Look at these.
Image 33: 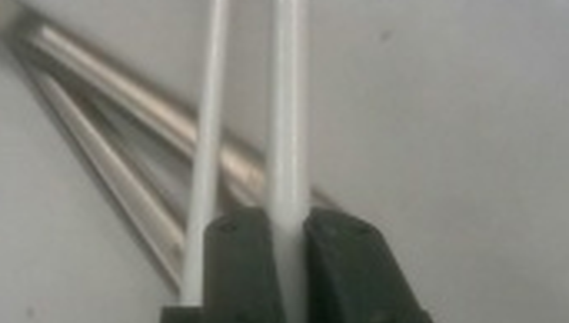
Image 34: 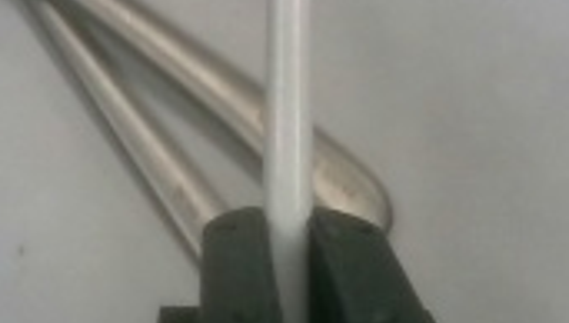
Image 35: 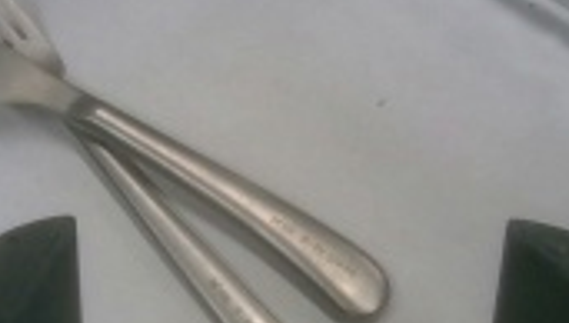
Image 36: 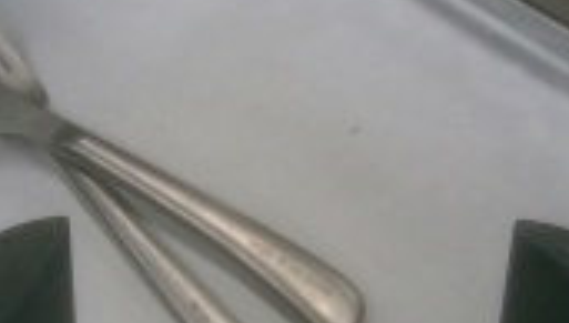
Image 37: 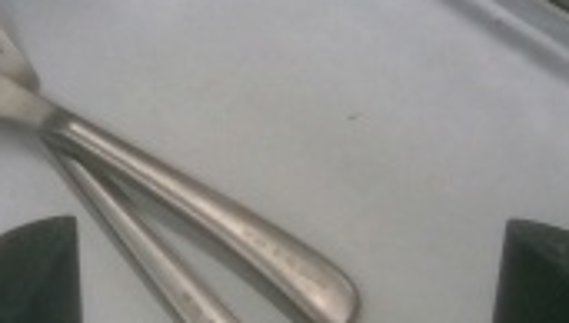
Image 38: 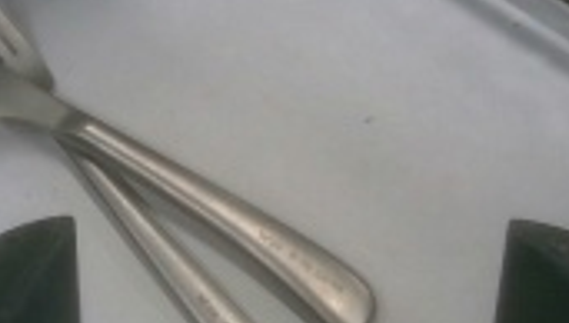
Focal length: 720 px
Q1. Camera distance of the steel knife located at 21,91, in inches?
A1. 9.3 inches.

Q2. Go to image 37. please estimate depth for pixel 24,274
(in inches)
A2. 3.2 inches.

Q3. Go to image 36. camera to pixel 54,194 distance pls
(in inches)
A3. 9.3 inches.

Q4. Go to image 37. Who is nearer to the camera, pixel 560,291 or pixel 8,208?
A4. Pixel 560,291.

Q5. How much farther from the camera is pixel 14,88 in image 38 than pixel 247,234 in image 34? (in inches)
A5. 5.4 inches.

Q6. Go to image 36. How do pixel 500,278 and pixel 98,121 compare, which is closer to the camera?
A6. Pixel 500,278.

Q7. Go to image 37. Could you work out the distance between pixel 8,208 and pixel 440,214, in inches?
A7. 5.3 inches.

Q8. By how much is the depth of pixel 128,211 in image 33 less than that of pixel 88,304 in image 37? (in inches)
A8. 1.1 inches.

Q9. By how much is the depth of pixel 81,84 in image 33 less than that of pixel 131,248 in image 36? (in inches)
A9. 1.3 inches.

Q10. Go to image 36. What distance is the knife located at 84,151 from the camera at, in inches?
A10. 9.2 inches.

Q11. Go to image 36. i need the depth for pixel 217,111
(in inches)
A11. 9.9 inches.

